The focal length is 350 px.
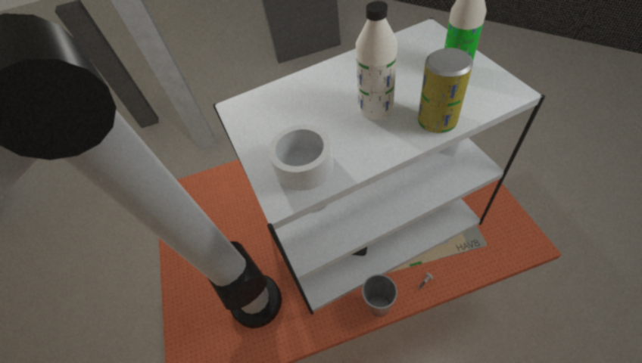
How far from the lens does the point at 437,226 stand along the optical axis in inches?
37.81

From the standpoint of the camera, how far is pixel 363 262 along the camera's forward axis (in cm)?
92.5

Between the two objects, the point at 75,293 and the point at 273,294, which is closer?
the point at 273,294

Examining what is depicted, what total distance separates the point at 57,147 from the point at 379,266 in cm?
75.1

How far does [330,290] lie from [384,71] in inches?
22.48

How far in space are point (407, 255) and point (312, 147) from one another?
477 millimetres

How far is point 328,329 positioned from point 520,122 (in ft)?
6.088

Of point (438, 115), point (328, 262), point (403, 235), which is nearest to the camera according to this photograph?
point (438, 115)

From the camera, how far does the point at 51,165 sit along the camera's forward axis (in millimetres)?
2368

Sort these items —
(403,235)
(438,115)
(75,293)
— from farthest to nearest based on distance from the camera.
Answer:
(75,293), (403,235), (438,115)

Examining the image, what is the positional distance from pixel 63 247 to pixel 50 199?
423mm

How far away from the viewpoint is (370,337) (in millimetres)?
1496

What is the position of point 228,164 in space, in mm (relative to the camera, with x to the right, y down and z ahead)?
(-320, -59, 1211)

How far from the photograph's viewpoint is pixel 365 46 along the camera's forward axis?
0.519 m

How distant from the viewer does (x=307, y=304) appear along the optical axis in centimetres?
81.2

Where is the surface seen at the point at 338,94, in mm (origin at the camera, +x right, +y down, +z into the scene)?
(33, -166, 675)

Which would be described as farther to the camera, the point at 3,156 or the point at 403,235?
the point at 403,235

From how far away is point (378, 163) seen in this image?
1.852ft

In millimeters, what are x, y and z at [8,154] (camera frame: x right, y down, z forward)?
(-288, -25, 325)

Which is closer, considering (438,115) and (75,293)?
(438,115)

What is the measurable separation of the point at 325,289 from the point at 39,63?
2.473 feet

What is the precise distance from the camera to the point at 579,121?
6.727 ft

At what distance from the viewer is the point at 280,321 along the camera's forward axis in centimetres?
87.7
